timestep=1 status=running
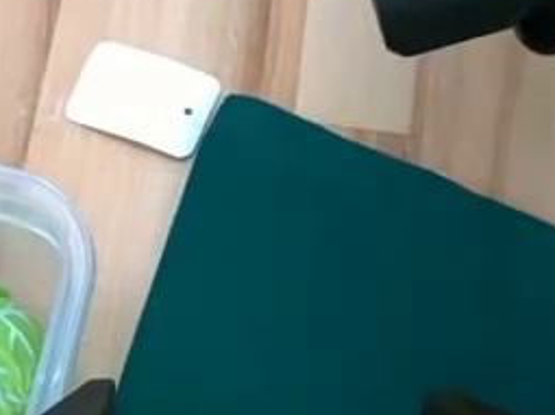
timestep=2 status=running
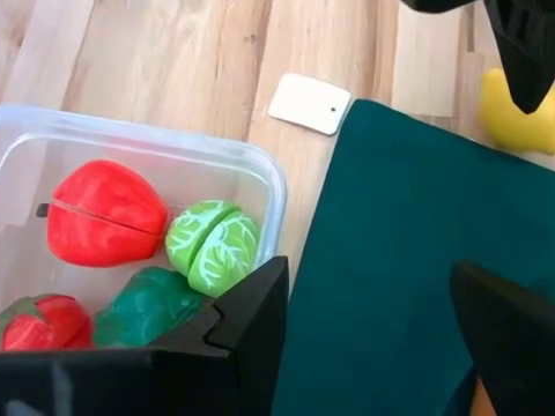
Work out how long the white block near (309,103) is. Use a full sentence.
A ruler laid along the white block near (309,103) would read about 5.3 centimeters.
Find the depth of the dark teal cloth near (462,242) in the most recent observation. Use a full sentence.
The depth of the dark teal cloth near (462,242) in the most recent observation is 22.6 centimeters.
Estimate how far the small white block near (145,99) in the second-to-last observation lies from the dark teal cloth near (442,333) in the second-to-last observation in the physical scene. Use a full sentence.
A straight line from the dark teal cloth near (442,333) in the second-to-last observation to the small white block near (145,99) in the second-to-last observation would be 13.3 centimeters long.
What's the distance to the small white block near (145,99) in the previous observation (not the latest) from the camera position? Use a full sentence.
Measured from the camera, the small white block near (145,99) in the previous observation (not the latest) is 25.9 centimeters away.
